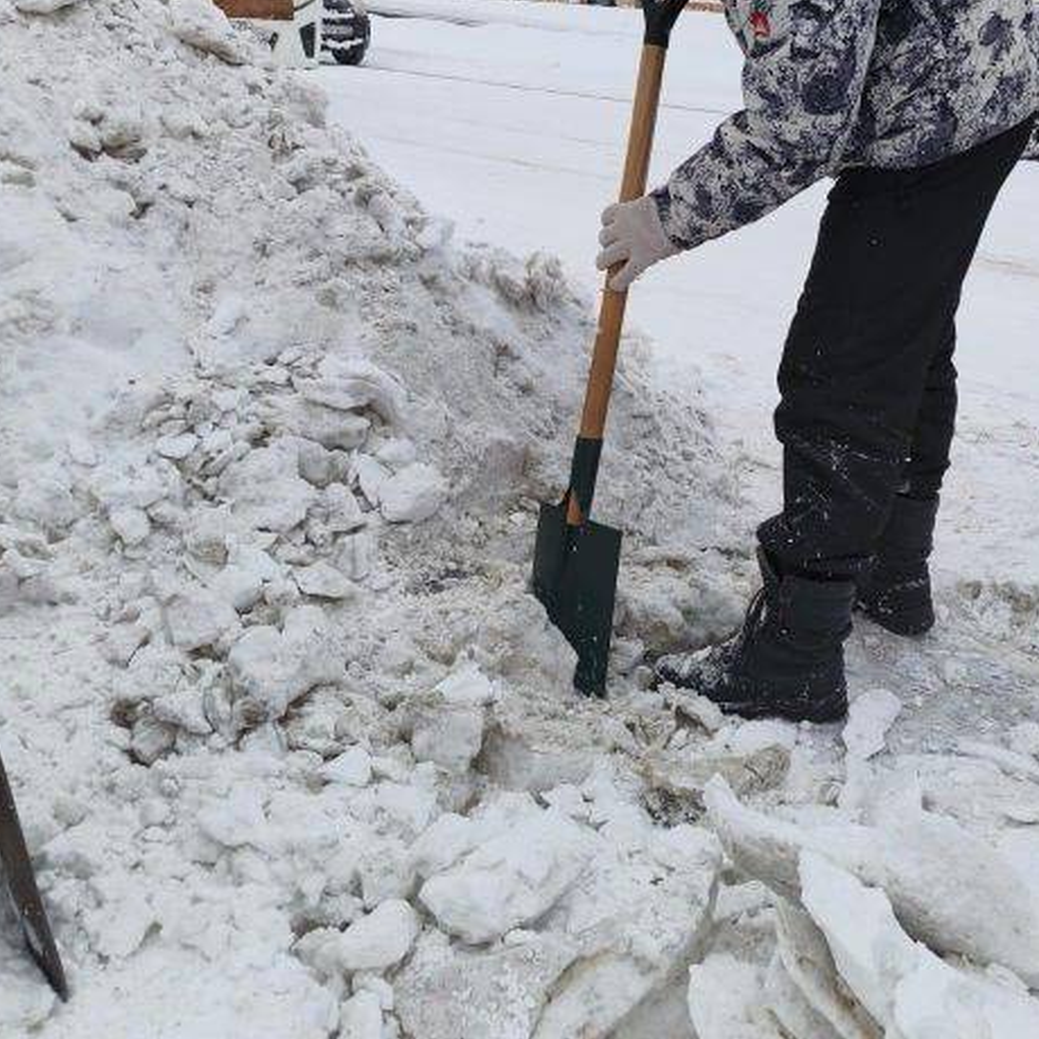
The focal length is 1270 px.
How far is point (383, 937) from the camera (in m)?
1.539
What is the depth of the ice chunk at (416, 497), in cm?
237.1
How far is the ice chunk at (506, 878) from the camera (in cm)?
160.7
